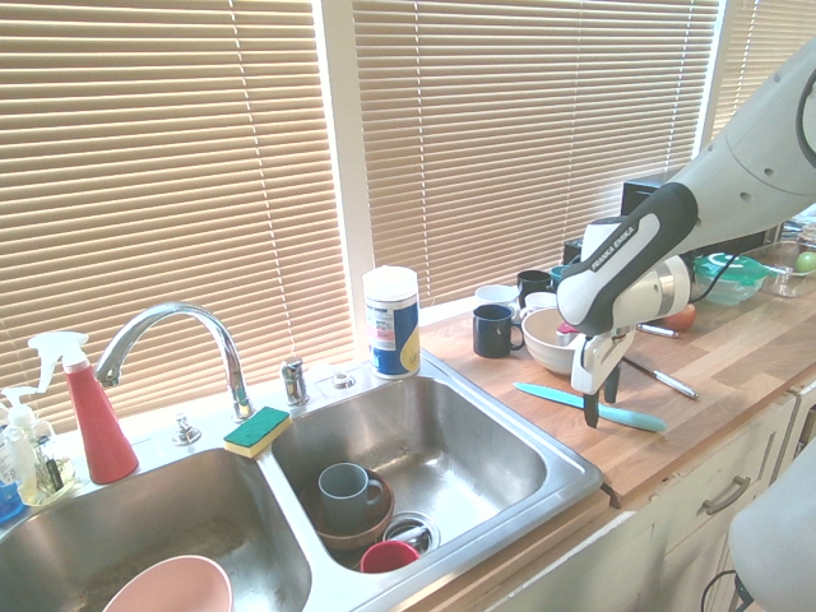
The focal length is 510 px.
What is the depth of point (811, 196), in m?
0.457
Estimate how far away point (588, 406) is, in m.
0.834
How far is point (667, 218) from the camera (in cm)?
51.8
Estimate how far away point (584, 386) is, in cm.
77.2
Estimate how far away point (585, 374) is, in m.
0.764
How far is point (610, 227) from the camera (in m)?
0.724
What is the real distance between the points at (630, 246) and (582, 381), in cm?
27.4
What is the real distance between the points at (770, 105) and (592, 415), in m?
0.539
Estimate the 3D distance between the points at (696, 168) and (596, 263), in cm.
15.3
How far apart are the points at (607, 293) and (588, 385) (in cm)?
20.8
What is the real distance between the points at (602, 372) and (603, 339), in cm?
5.4
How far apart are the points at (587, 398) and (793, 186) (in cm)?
45.9
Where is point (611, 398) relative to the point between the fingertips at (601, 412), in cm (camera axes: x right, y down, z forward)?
2.7, -2.0, 2.3
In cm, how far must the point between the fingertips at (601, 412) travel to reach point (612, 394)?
4.3
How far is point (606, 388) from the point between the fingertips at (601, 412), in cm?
4.8
